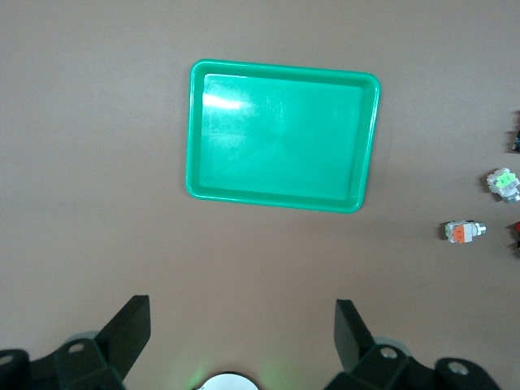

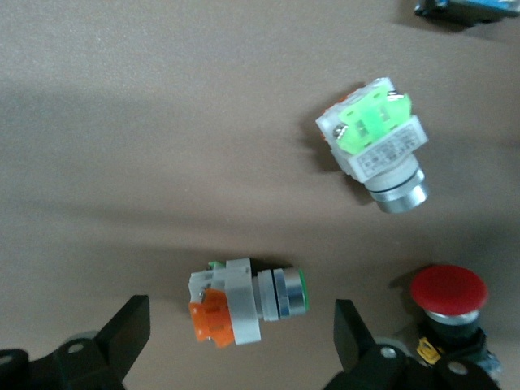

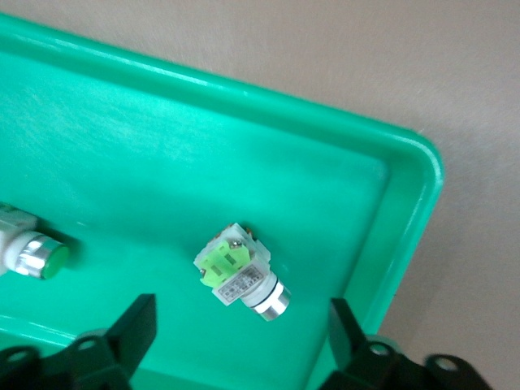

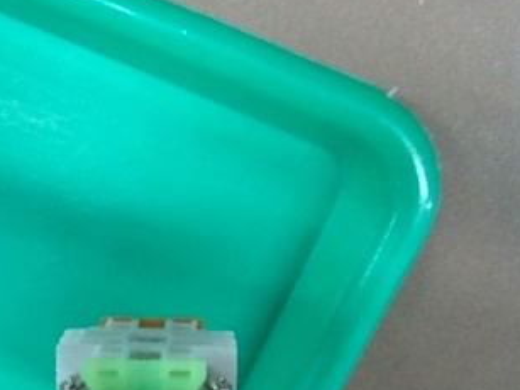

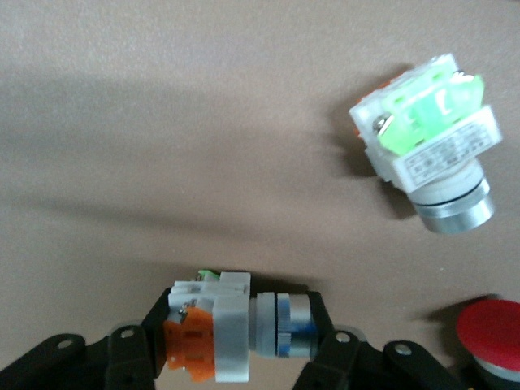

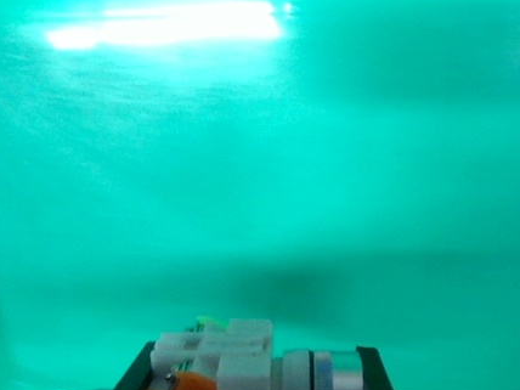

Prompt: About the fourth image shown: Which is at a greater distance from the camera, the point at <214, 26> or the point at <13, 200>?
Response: point at <13, 200>

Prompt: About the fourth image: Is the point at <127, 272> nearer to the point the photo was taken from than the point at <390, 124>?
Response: No.

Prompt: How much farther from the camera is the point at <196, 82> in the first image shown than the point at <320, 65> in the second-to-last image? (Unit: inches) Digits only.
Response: 17.3

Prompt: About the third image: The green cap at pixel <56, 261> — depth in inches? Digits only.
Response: 8.3

